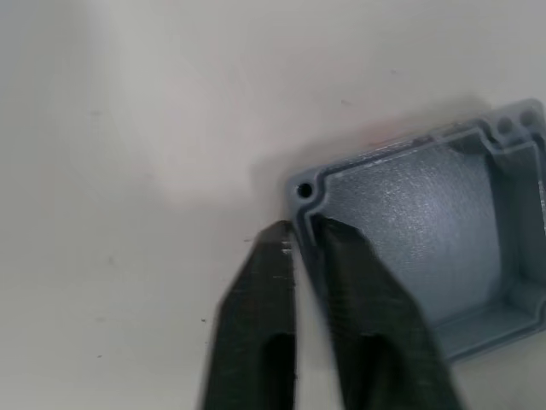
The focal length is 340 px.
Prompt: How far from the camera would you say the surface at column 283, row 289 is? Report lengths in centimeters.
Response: 6.7cm.

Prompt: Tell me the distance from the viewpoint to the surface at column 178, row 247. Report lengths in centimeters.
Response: 10.0cm.

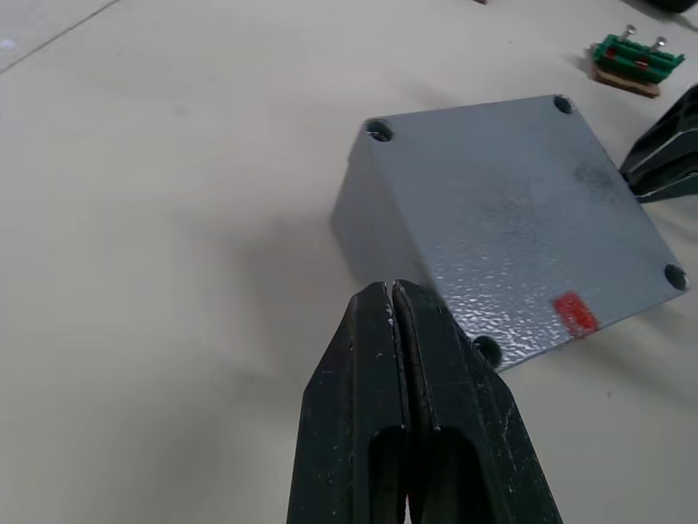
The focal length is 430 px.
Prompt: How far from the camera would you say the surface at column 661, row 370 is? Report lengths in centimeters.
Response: 17.3cm.

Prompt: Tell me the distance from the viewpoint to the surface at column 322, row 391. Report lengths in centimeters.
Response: 6.5cm.

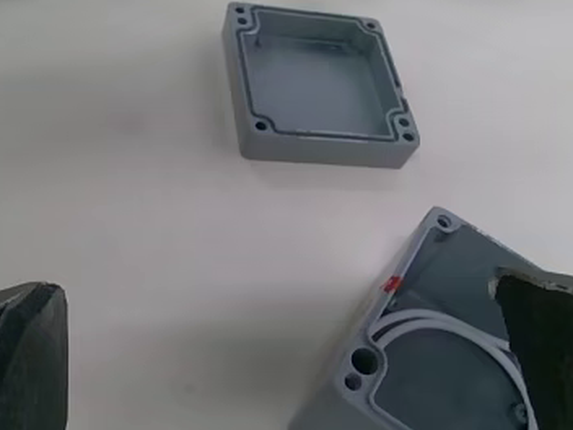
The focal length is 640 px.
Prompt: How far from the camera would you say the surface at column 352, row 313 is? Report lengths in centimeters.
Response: 21.0cm.

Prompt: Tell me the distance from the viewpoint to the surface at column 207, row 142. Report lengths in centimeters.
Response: 23.7cm.

